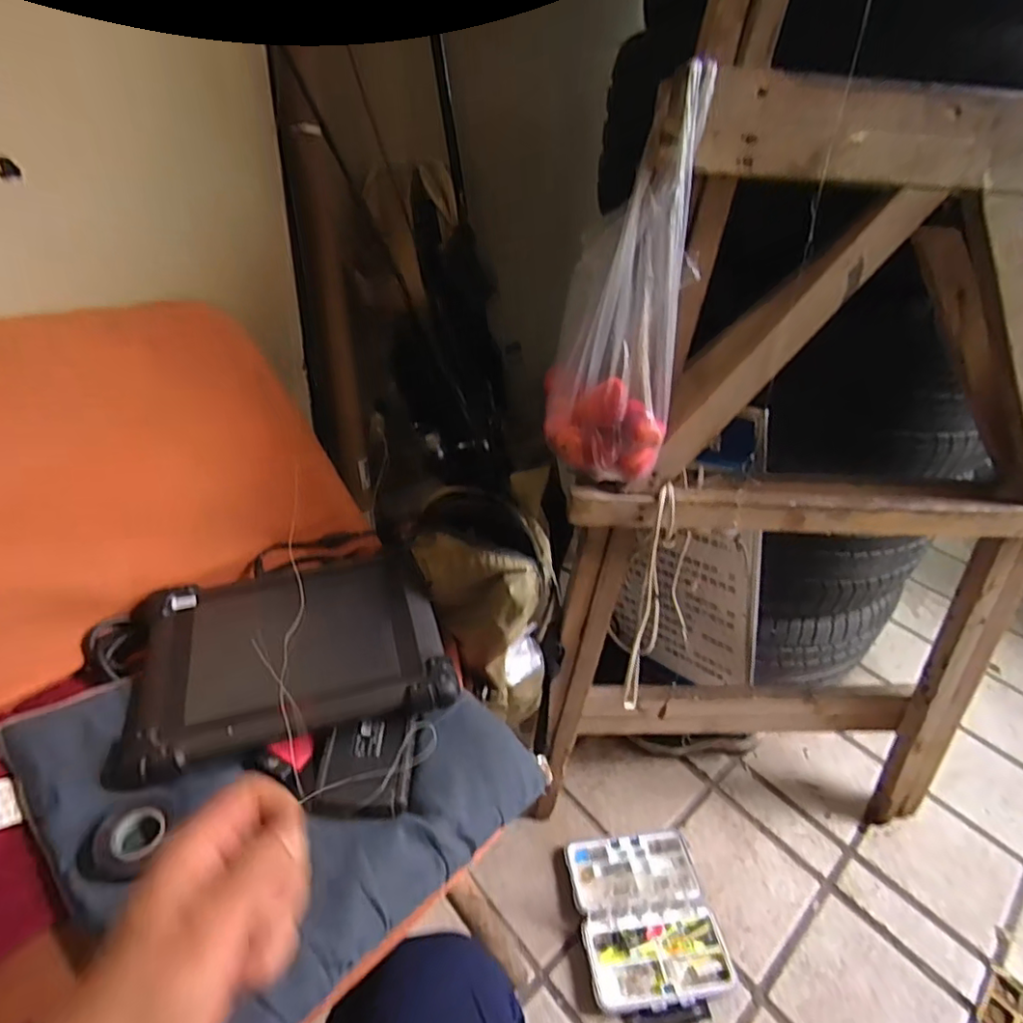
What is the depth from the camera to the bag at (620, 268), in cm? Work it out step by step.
Edges: (696, 56), (635, 482)
Actual span parallel to the image plane ≈ 41.4 cm
Apparent span = √((696 - 635)² + (482 - 56)²) = 430 px
Focal length ≈ 600 px
Depth = focal length × actual span / apparent span = 600 × 41.4 / 430 = 57.8 cm
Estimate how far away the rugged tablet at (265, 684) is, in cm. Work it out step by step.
Edges: (109, 772), (460, 681)
Actual span parallel to the image plane ≈ 37.5 cm
Apparent span = √((460 - 109)² + (772 - 681)²) = 363 px
Depth = focal length × actual span / apparent span = 600 × 37.5 / 363 = 62.0 cm
